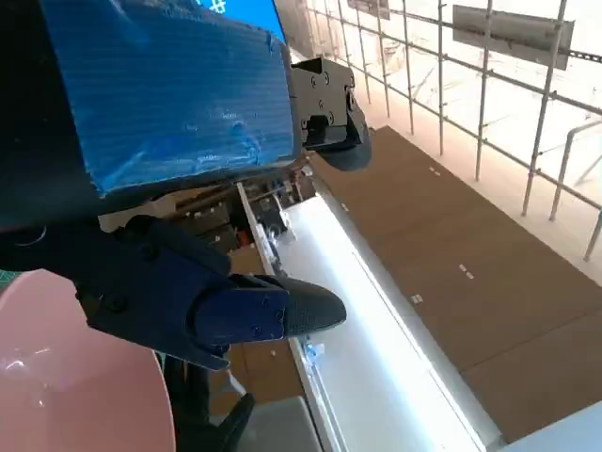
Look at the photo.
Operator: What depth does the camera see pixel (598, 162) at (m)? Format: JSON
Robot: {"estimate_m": 2.3}
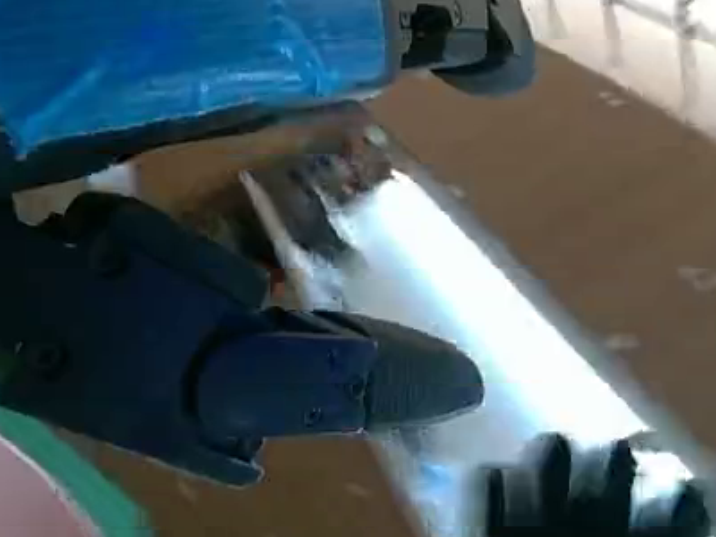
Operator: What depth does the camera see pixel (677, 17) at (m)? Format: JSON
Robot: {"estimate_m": 3.0}
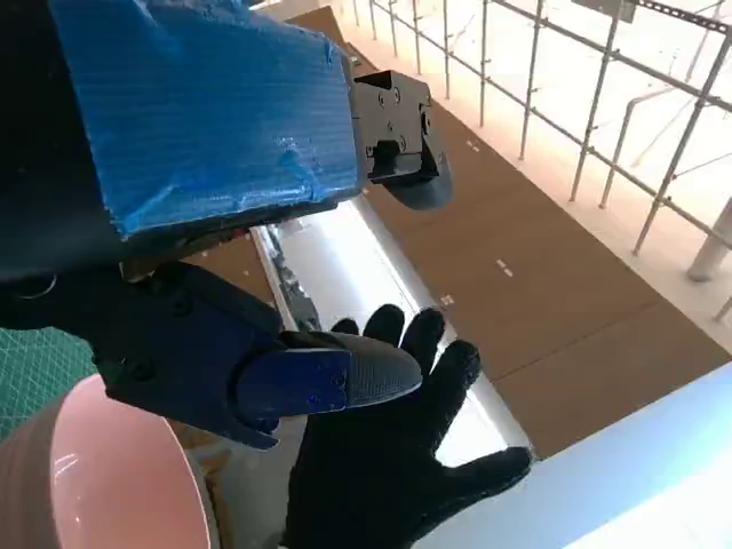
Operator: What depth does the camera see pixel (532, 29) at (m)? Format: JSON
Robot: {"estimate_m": 2.9}
